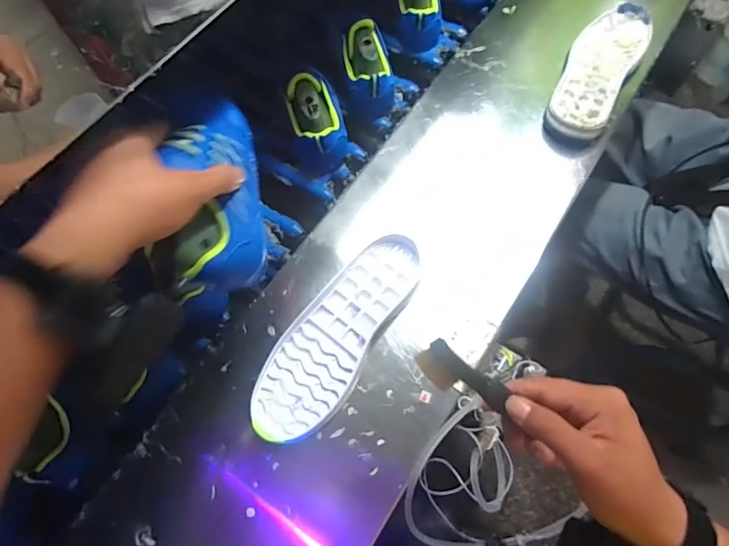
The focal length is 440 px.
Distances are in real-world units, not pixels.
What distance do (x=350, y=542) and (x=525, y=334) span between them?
0.785 m

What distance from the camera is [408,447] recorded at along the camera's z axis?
423 millimetres

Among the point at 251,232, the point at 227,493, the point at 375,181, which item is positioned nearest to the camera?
the point at 251,232

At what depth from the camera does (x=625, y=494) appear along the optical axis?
0.863ft

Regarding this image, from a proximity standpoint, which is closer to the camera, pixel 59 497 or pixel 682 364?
pixel 59 497

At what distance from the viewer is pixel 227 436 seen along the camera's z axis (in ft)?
1.469

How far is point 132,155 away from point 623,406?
0.369 m

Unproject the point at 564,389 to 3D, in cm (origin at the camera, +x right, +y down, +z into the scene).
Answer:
(14.2, 8.3, 30.6)

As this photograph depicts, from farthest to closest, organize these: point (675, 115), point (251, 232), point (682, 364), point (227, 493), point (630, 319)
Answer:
point (630, 319), point (682, 364), point (675, 115), point (227, 493), point (251, 232)

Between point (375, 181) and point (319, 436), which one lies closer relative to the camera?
point (319, 436)

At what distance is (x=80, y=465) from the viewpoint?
0.473 metres

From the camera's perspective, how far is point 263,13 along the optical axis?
718mm

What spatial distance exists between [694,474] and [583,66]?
0.940 metres

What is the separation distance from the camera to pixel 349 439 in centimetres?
43.2

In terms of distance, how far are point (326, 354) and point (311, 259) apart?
11.8 centimetres

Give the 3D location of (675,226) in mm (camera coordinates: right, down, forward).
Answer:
(441, -66, 601)

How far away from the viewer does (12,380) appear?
0.773ft

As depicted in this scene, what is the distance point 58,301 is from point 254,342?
0.243 m

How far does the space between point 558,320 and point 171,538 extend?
0.876 meters

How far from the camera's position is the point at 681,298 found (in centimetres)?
60.8

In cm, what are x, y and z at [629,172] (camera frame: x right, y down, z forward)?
(47.6, -18.0, 76.6)

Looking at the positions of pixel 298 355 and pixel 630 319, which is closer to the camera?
pixel 298 355

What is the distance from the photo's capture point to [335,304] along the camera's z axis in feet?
1.568
